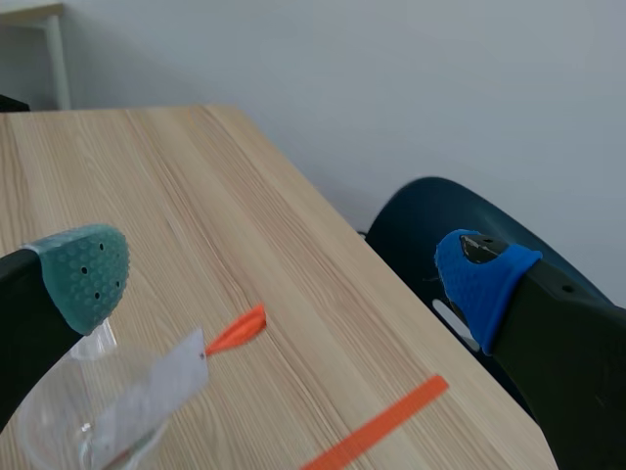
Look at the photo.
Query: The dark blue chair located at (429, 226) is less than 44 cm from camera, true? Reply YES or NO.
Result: NO.
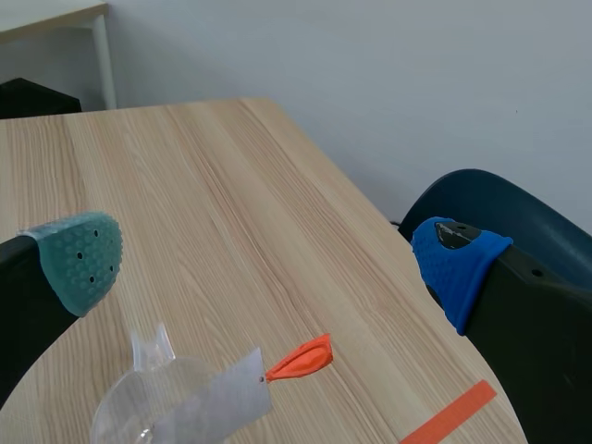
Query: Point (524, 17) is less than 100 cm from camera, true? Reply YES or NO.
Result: YES.
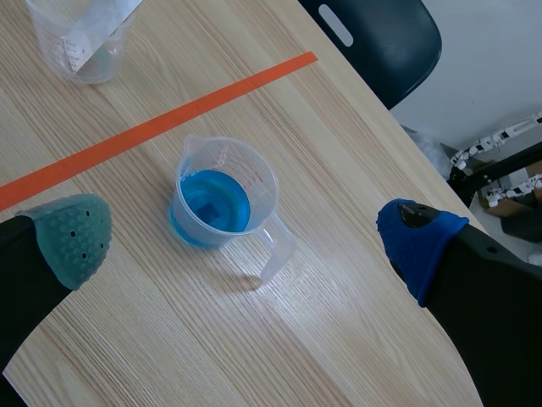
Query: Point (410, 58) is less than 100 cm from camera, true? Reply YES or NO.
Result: YES.
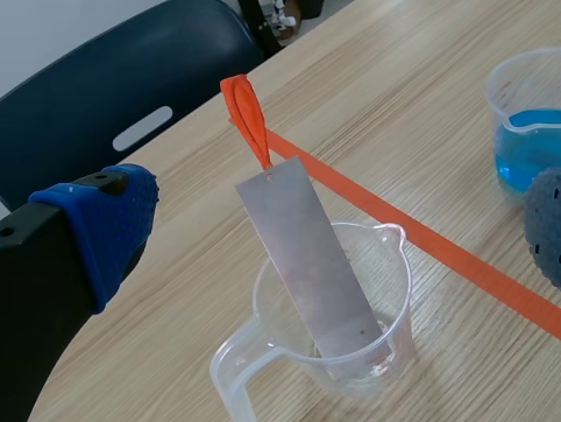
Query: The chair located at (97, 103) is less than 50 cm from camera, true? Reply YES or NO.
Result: NO.
